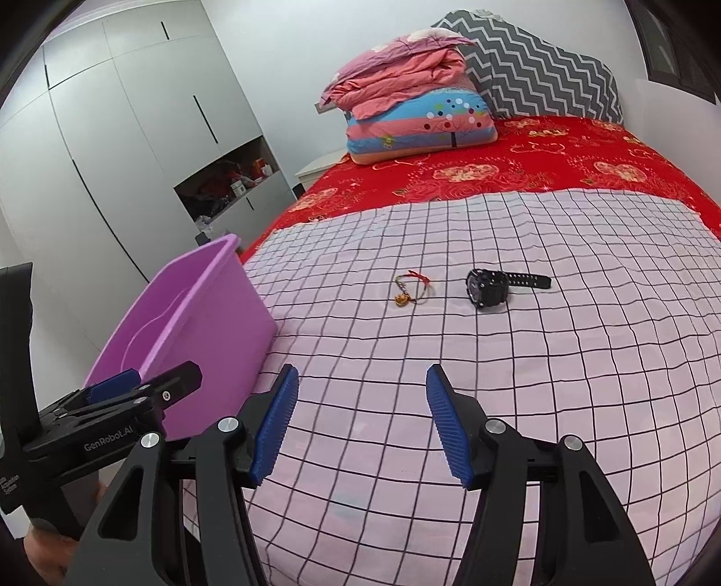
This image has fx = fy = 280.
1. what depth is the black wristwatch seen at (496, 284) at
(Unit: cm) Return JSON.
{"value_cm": 34.3}
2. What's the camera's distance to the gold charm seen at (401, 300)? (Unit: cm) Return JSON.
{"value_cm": 43.3}
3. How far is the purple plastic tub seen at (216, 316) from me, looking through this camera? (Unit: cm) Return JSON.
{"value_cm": 33.8}
